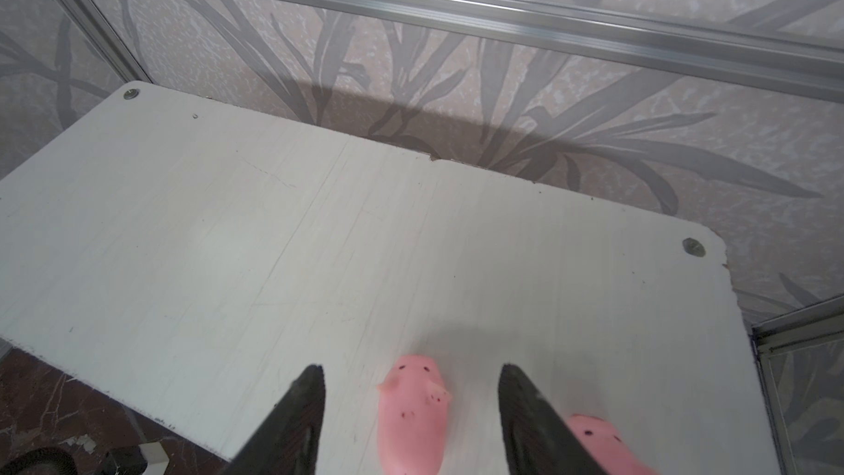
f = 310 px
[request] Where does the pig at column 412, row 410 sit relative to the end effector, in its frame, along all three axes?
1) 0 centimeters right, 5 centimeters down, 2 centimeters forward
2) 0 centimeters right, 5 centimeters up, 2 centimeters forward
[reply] 1
